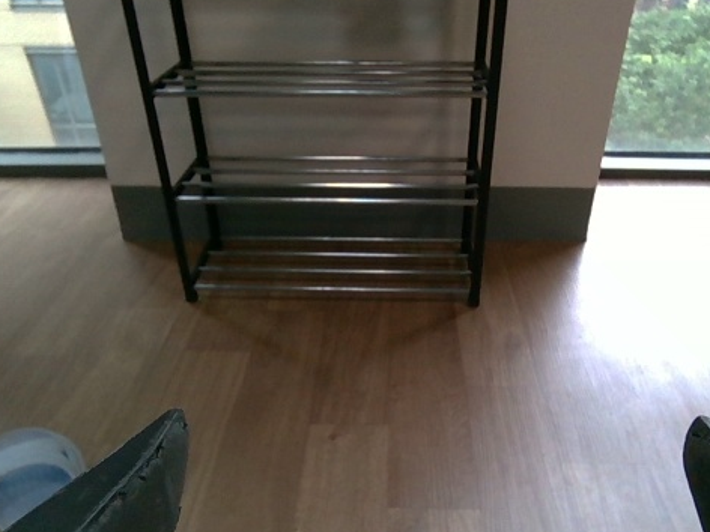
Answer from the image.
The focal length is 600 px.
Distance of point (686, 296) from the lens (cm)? Depth: 103.8 cm.
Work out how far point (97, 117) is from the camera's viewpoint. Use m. About 1.185 m from the camera.
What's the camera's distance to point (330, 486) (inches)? Approximately 27.9 in.
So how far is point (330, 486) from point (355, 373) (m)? 0.210 m
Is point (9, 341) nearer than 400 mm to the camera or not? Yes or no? No.
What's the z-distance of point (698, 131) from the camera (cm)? Point (698, 131) sits about 147.6 cm away.
